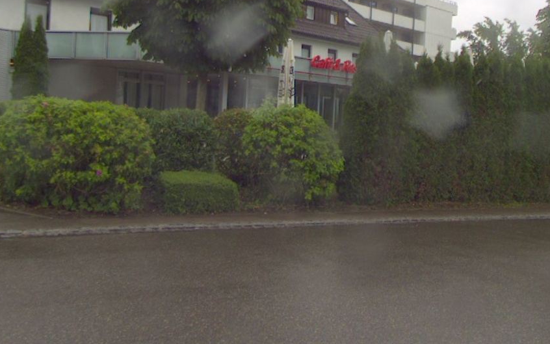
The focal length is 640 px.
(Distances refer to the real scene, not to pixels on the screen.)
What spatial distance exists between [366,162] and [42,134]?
5637 mm

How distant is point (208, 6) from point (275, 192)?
484 centimetres

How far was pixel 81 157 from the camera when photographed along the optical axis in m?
10.2

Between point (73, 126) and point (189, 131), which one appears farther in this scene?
point (189, 131)

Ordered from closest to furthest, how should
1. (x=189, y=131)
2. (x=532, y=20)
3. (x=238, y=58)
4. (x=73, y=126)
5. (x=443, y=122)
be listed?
(x=73, y=126) → (x=189, y=131) → (x=443, y=122) → (x=238, y=58) → (x=532, y=20)

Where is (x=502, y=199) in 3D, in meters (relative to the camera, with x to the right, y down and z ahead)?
(4.57, 0.53, 13.21)

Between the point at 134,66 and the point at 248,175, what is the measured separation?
16.3m

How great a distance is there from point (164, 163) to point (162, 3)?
5532 millimetres

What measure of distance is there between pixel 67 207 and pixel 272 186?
375cm

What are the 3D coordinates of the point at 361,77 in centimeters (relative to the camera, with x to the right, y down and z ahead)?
(155, -166, 1161)

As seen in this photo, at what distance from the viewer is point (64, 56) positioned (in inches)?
917

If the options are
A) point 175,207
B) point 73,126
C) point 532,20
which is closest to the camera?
point 73,126

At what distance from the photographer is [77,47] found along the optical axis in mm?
21649

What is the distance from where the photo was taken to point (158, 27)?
14274 mm

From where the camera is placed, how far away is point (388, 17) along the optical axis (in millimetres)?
71559

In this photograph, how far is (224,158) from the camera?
1313 centimetres

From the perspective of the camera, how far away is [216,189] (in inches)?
404

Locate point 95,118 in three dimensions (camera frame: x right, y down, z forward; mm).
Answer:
(-2681, -760, 9383)

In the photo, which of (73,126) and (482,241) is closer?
(73,126)

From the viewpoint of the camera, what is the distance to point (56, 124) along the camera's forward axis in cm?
941

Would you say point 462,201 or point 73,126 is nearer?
point 73,126

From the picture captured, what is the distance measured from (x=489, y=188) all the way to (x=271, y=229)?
4.72 m

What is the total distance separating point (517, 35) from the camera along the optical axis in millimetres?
80155
